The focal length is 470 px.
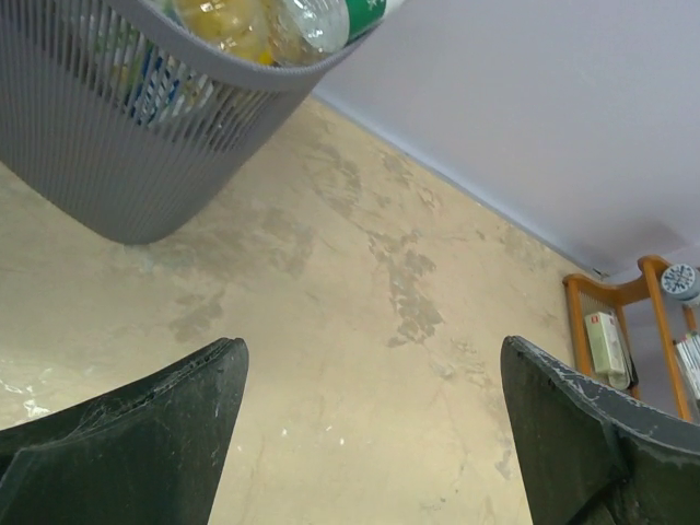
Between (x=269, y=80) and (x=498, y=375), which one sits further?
(x=498, y=375)

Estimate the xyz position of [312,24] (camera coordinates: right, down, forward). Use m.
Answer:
(-0.022, -0.145, 0.291)

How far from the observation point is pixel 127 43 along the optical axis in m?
0.268

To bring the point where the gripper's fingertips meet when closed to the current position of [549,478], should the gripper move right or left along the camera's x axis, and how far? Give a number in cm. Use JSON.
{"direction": "right", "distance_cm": 3.6}

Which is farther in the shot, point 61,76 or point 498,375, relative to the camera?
point 498,375

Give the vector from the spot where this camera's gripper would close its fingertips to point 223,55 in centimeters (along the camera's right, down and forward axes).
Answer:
(-7.3, -13.4, 10.7)

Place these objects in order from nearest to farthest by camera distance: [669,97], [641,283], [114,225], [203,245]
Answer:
[114,225] < [203,245] < [669,97] < [641,283]

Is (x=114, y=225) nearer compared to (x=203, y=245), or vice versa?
(x=114, y=225)

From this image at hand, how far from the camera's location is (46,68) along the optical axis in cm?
31.8

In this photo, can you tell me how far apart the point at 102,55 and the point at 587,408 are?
0.311m

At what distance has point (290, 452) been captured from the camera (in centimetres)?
49.9

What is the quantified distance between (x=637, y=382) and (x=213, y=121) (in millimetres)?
921

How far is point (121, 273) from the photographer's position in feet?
1.574

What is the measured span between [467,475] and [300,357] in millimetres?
283

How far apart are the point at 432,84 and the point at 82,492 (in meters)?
0.709

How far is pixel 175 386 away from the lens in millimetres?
103

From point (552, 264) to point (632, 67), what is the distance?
1.347ft

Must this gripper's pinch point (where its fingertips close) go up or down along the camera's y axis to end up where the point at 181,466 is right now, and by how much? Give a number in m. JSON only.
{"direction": "down", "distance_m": 0.019}

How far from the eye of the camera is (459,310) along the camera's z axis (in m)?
0.721

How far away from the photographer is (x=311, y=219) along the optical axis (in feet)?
2.069

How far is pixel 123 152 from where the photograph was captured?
35.9cm

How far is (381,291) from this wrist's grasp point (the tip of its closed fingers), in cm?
50.3

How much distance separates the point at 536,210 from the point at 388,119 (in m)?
0.356

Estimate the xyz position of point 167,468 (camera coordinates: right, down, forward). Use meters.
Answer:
(-0.037, 0.042, 0.100)

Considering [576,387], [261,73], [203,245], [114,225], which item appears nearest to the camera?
[576,387]

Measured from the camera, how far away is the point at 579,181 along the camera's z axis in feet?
2.664

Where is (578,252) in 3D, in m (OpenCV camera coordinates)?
(0.496, -0.023, 0.978)
